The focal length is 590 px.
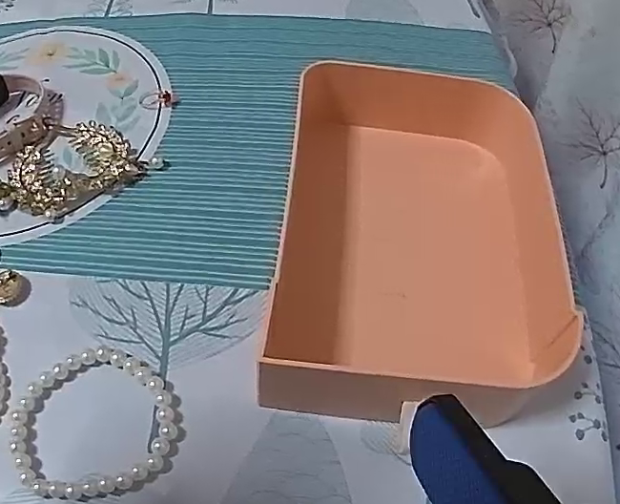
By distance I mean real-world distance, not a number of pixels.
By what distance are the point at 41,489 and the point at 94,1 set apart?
0.38 meters

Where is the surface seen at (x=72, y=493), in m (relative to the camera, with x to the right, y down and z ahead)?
(-0.096, 0.104, 0.217)

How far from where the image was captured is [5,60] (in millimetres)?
376

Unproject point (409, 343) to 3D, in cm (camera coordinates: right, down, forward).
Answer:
(4.8, 4.2, 27.1)

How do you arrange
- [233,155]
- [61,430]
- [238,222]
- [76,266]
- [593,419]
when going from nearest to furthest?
[61,430] < [593,419] < [76,266] < [238,222] < [233,155]

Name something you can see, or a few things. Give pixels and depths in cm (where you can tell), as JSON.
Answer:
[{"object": "pearl bracelet", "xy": [94, 425]}, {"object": "empty pink tray", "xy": [415, 241], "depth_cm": 30.3}]

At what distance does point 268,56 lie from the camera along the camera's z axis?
38.6 centimetres

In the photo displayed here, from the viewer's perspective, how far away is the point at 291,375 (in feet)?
0.71

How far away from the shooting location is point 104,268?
28.2 cm

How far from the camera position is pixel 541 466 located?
9.51 inches

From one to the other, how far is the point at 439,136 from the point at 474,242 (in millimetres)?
76

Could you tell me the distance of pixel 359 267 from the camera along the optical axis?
0.29 metres

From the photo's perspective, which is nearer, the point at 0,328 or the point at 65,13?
the point at 0,328

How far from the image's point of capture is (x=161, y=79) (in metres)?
0.37

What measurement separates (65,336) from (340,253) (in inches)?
5.56

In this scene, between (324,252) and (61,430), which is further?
(324,252)

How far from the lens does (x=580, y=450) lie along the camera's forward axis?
24.6cm

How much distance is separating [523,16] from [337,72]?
484mm
